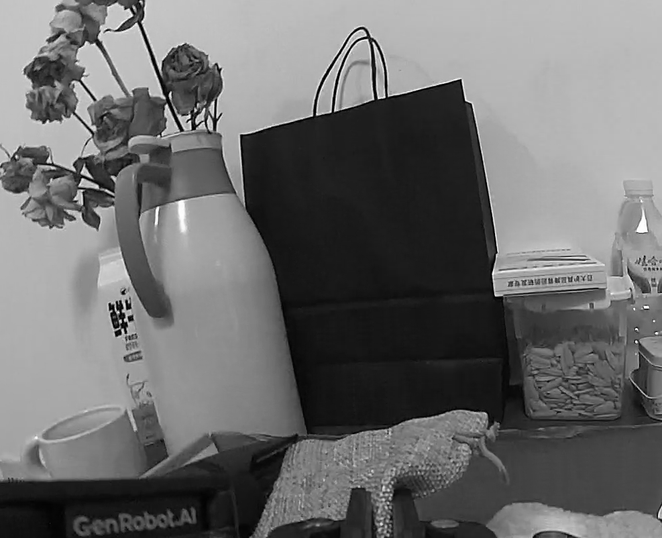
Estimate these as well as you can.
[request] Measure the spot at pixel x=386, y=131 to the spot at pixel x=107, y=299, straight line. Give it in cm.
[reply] 35.3 centimetres
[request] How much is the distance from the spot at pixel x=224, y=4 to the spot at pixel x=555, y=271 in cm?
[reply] 58.2 centimetres
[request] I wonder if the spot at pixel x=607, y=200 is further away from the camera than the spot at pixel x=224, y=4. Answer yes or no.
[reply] no
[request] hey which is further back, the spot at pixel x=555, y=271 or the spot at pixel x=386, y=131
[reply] the spot at pixel x=386, y=131
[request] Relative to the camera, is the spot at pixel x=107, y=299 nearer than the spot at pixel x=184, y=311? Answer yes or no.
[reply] no
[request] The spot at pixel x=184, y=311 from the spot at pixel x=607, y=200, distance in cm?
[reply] 45.2 centimetres
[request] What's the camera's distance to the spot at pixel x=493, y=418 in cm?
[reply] 44.5 centimetres
